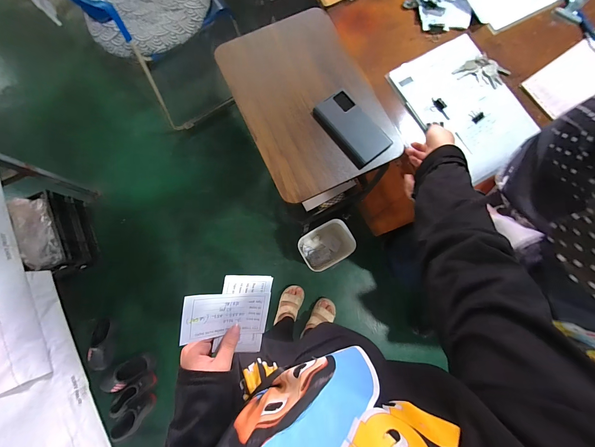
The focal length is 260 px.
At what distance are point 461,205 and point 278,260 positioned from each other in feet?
3.250

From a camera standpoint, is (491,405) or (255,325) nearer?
(491,405)

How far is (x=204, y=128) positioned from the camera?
131.3 cm

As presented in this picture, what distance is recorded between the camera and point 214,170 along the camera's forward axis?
52.01 inches

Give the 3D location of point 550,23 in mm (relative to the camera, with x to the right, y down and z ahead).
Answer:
(580, -457, 606)

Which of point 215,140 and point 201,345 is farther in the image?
point 215,140

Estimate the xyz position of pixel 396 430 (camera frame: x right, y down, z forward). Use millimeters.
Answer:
(68, 142, 181)

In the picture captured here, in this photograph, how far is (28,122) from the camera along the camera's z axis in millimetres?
1341

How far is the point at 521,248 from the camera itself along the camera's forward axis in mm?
360

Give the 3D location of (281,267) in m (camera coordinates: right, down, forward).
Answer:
(-0.076, 0.209, 1.247)

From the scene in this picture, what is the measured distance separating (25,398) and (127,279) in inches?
25.28

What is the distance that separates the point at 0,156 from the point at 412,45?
1348mm

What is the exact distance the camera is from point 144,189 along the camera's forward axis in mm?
1321

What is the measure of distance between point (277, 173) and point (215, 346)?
34.2cm

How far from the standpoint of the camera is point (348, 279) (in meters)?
1.232

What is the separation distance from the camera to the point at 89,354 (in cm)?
111.5

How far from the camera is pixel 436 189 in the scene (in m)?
0.359

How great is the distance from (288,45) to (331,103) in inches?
6.87

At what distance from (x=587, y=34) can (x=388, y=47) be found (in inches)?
17.36

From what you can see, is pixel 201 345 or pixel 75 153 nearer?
pixel 201 345

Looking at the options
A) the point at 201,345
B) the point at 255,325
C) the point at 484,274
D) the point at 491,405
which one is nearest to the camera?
the point at 491,405

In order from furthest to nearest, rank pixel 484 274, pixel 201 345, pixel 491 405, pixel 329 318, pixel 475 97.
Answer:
pixel 329 318
pixel 475 97
pixel 201 345
pixel 484 274
pixel 491 405

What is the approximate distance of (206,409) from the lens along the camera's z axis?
0.946ft
